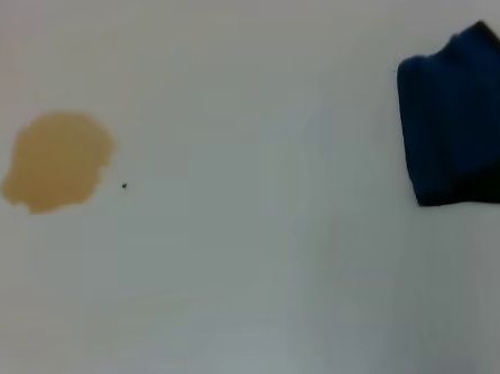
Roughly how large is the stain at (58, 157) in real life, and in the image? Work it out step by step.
True size ≈ 8.9 cm
Opposite edges: (31, 213), (81, 113)
Apparent size = sqrt((81 - 31)^2 + (213 - 113)^2) = 112 px
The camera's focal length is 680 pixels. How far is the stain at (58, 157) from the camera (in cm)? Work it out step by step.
Depth = focal length * true size / apparent size = 680 * 8.9 / 112 = 54.0 cm
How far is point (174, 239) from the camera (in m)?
0.500
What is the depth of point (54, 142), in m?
0.532
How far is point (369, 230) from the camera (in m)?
0.490
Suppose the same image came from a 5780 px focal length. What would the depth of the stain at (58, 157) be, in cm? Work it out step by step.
Depth = focal length * true size / apparent size = 5780 * 8.9 / 112 = 459.3 cm
